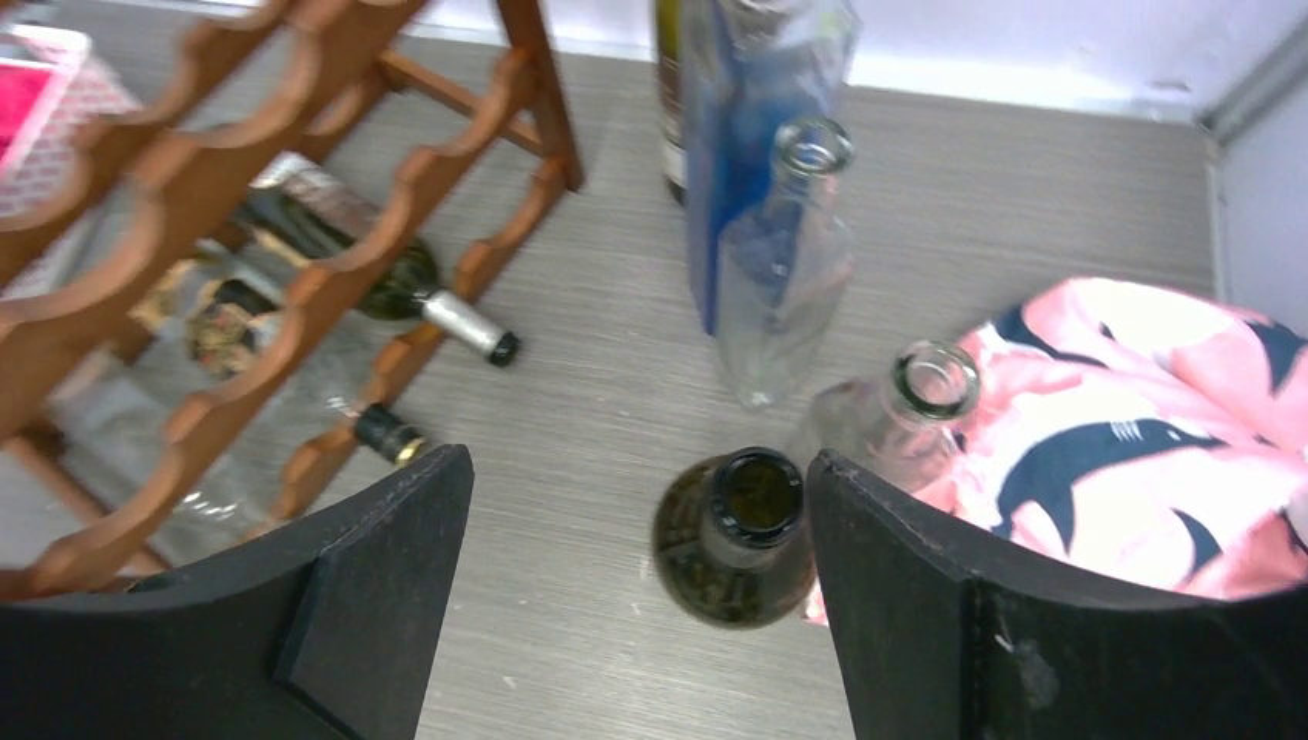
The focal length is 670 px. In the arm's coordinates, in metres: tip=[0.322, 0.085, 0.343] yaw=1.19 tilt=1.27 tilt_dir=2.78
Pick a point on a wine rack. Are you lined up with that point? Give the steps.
Wine rack: at (188, 170)
Where the gripper would land if lowered straight down: (661, 551)
Error right in the image ≈ -0.193 m
Error up in the image ≈ 0.148 m
Image right, in the arm's axes = (cos(yaw), sin(yaw)) = (cos(1.19), sin(1.19)) = (0.372, 0.928)
Image up, in the arm's axes = (-sin(yaw), cos(yaw)) = (-0.928, 0.372)
Move = error right · image right + error up · image up = -0.193 · (0.372, 0.928) + 0.148 · (-0.928, 0.372) = (-0.209, -0.124) m
Target = tip + move = (0.322, 0.085) + (-0.209, -0.124) = (0.113, -0.039) m
Length of the move = √((-0.209)² + (-0.124)²) = 0.243 m
Lined up (within 0.02 m)? 0.243 ≥ 0.02, so no
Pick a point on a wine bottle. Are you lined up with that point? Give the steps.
Wine bottle: at (306, 216)
Where the gripper would land if lowered straight down: (661, 551)
Error right in the image ≈ -0.256 m
Error up in the image ≈ 0.253 m
Image right, in the arm's axes = (cos(yaw), sin(yaw)) = (cos(1.19), sin(1.19)) = (0.372, 0.928)
Image up, in the arm's axes = (-sin(yaw), cos(yaw)) = (-0.928, 0.372)
Move = error right · image right + error up · image up = -0.256 · (0.372, 0.928) + 0.253 · (-0.928, 0.372) = (-0.330, -0.143) m
Target = tip + move = (0.322, 0.085) + (-0.330, -0.143) = (-0.008, -0.058) m
Length of the move = √((-0.330)² + (-0.143)²) = 0.360 m
Lined up (within 0.02 m)? 0.360 ≥ 0.02, so no
